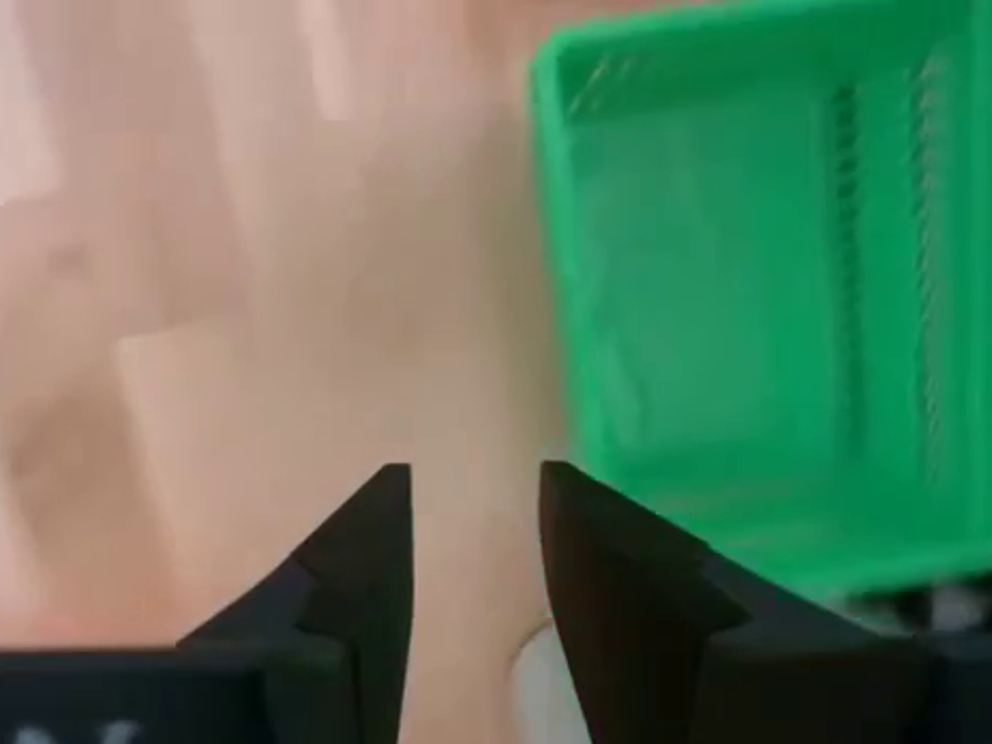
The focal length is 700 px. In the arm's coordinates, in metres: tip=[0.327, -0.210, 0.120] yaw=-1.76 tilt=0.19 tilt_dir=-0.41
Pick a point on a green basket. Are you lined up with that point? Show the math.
Green basket: at (780, 138)
Where the gripper would land: (428, 379)
Gap right in the picture ≈ 0.108 m
Gap up in the picture ≈ 0.077 m
Picture right, in the arm's axes = (cos(yaw), sin(yaw)) = (cos(-1.76), sin(-1.76)) = (-0.188, -0.982)
Picture up, in the arm's axes = (-sin(yaw), cos(yaw)) = (0.982, -0.188)
Move = gap right × picture right + gap up × picture up = 0.108 × (-0.188, -0.982) + 0.077 × (0.982, -0.188) = (0.055, -0.121) m
New position = tip + move = (0.327, -0.210) + (0.055, -0.121) = (0.382, -0.331) m
Length of the move = √(0.055² + (-0.121)²) = 0.133 m
Lined up (within 0.02 m)? 0.133 ≥ 0.02, so no
